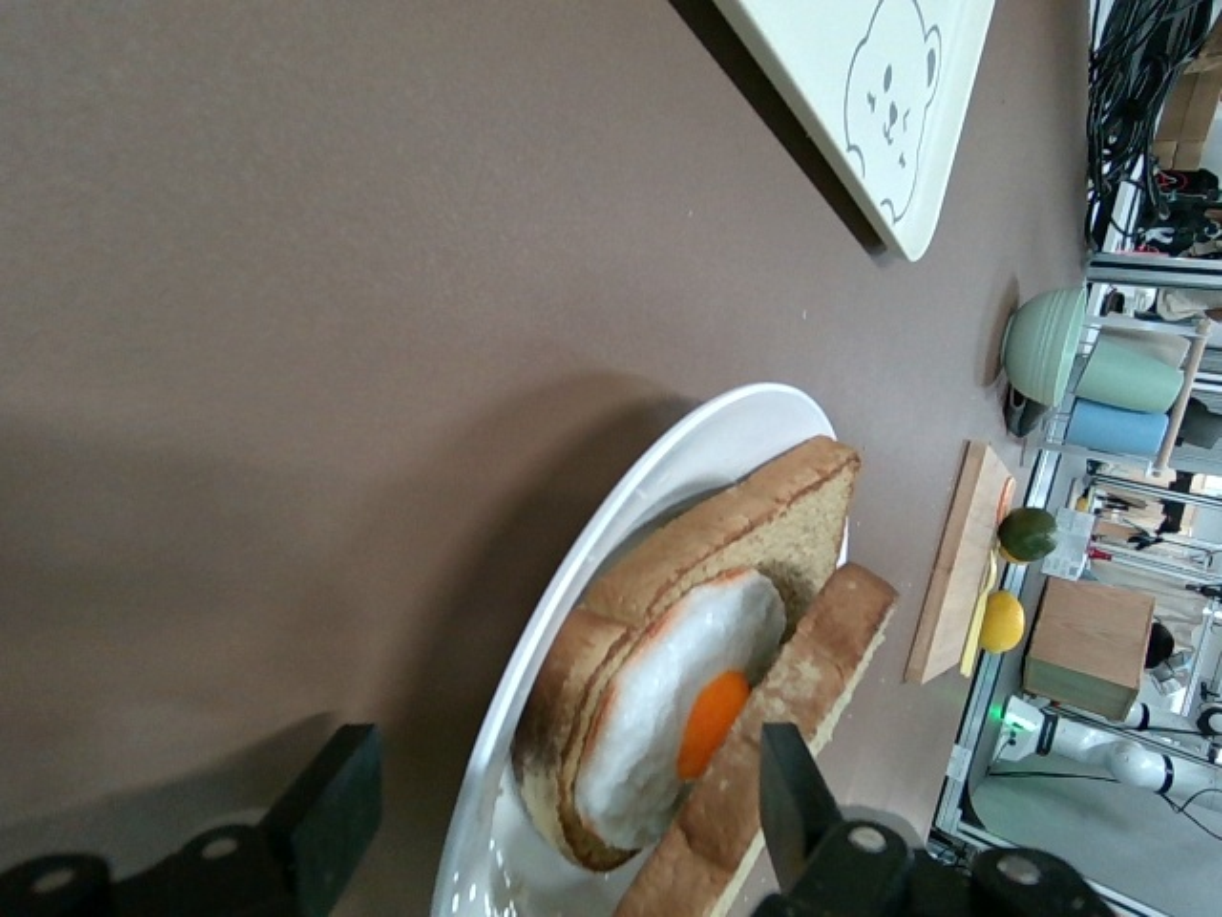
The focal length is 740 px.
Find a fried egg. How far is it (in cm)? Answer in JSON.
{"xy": [697, 698], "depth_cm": 19.5}
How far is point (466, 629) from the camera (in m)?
0.178
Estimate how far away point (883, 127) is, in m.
0.318
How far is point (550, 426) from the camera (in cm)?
18.7
